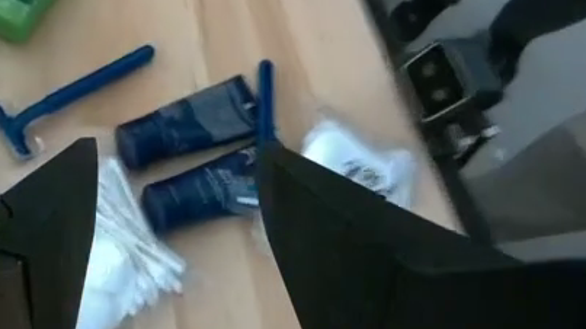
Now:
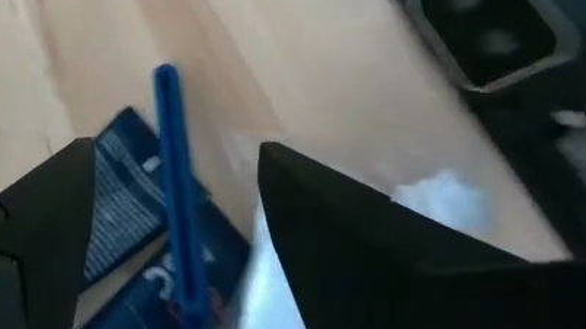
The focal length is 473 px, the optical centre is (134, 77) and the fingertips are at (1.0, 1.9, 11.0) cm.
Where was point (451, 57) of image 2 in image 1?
[417, 99]
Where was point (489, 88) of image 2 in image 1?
[429, 118]
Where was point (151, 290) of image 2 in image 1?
[242, 159]
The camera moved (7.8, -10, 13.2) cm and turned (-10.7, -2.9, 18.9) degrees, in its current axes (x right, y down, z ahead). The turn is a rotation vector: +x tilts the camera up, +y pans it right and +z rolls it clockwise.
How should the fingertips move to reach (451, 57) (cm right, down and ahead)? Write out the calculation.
In image 1: (417, 99)
Lens distortion: small
Without the rotation = (417, 99) rotated by (10.7, 2.9, -18.9) degrees = (435, -92)
Parallax in y = -92 − 57 = -149 px
Pixels from centre = -92 − 77 = -169 px
Depth = (focal length × move down − pixels from centre × move ahead) ÷ parallax = (473 × (-10) − (-169) × 13.2) ÷ (-149) = (-4730 − (-2230.8)) ÷ (-149) = -2499.2 ÷ (-149) = 16.8 cm
Right of the camera = (x − centre x) × depth ÷ focal length = (451 − 134) × 16.8 ÷ 473 = 11.3 cm
Down from the camera = (y − centre y) × depth ÷ focal length = (57 − 77) × 16.8 ÷ 473 = -0.7 cm
From the fingertips = (right, down, depth) − fingertips = (11.3, -0.7, 16.8) − (1.0, 1.9, 11.0) = (10.3, -2.6, 5.8) cm
Between the fingers? no
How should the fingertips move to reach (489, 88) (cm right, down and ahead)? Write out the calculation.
In image 1: (429, 118)
Lens distortion: small
Without the rotation = (429, 118) rotated by (10.7, 2.9, -18.9) degrees = (452, -77)
Parallax in y = -77 − 88 = -165 px
Pixels from centre = -77 − 77 = -154 px
Depth = (focal length × move down − pixels from centre × move ahead) ÷ parallax = (473 × (-10) − (-154) × 13.2) ÷ (-165) = (-4730 − (-2032.8)) ÷ (-165) = -2697.2 ÷ (-165) = 16.3 cm
Right of the camera ≈ 12.4 cm
Down from the camera ≈ 0.4 cm
From the fingertips = (right, down, depth) − fingertips = (12.4, 0.4, 16.3) − (1.0, 1.9, 11.0) = (11.4, -1.5, 5.3) cm
Between the fingers? no
